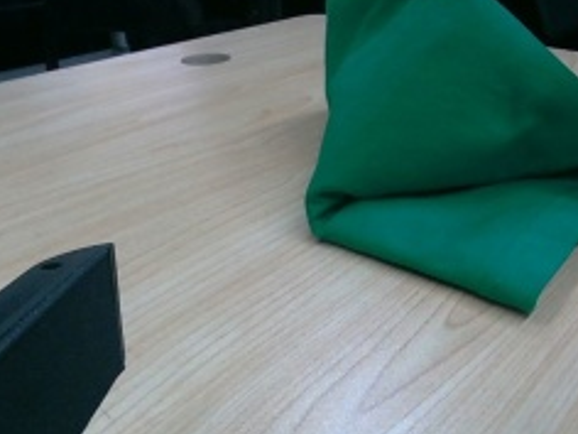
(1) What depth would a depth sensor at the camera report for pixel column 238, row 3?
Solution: 110 cm
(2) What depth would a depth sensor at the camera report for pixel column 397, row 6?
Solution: 26 cm
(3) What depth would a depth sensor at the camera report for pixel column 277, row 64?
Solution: 51 cm
